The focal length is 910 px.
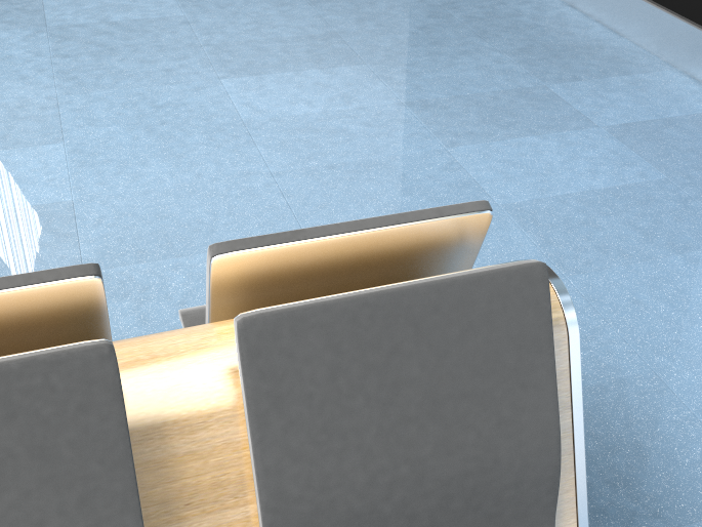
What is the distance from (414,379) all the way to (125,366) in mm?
425

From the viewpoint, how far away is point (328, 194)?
339 centimetres

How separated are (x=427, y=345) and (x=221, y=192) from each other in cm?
215

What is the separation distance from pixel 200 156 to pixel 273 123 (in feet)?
1.36

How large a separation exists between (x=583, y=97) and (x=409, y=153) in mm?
1044

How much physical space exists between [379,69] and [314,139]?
2.83 feet

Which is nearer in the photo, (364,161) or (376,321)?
(376,321)

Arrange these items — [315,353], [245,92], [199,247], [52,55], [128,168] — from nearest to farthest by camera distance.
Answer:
1. [315,353]
2. [199,247]
3. [128,168]
4. [245,92]
5. [52,55]

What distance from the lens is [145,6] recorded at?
5.19 m

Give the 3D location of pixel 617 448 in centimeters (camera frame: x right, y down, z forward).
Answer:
(68, 47, 231)

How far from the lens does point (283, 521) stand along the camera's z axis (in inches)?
52.9

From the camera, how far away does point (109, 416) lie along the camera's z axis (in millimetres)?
1241

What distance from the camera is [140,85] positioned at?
4229mm

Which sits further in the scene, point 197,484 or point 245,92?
point 245,92

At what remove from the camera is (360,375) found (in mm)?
1340

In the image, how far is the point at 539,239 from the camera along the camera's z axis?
10.3 feet

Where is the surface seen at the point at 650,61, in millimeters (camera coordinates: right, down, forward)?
(1551, -1048, 4611)

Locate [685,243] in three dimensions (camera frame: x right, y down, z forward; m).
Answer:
(1.17, -0.07, 3.13)

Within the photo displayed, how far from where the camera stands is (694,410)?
2430 millimetres

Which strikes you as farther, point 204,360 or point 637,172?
point 637,172

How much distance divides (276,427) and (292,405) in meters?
0.04

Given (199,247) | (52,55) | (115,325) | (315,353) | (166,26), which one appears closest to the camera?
(315,353)

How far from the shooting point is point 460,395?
139 centimetres
